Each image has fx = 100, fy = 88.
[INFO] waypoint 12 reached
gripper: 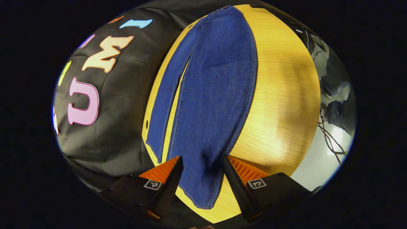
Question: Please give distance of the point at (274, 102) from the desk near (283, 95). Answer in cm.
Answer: 1.4 centimetres

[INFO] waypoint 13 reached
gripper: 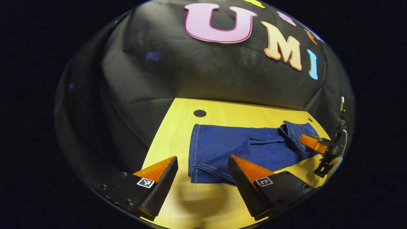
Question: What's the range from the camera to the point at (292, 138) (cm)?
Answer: 28.5 centimetres

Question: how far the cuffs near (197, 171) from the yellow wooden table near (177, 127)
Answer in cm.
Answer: 20.8 centimetres

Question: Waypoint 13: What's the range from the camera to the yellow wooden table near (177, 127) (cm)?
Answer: 37.6 centimetres

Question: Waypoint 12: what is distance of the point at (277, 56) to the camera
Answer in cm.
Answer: 8.8 centimetres

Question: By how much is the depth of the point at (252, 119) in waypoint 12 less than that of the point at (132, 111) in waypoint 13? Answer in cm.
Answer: 42.1 centimetres

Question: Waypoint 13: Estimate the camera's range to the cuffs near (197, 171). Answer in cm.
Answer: 21.7 centimetres

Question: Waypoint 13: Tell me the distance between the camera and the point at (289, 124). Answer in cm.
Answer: 31.8 centimetres

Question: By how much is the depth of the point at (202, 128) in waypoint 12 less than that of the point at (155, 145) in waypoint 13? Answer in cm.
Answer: 11.2 centimetres

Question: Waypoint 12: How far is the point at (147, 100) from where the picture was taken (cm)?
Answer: 64.3 centimetres

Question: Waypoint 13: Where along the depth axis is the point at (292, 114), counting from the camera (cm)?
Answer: 54.4 centimetres

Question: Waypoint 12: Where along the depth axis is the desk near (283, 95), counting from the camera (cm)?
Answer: 8.8 centimetres

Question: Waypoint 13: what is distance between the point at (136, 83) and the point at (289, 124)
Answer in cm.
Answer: 75.2 centimetres

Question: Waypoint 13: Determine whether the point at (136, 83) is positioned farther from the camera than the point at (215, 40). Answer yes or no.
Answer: Yes

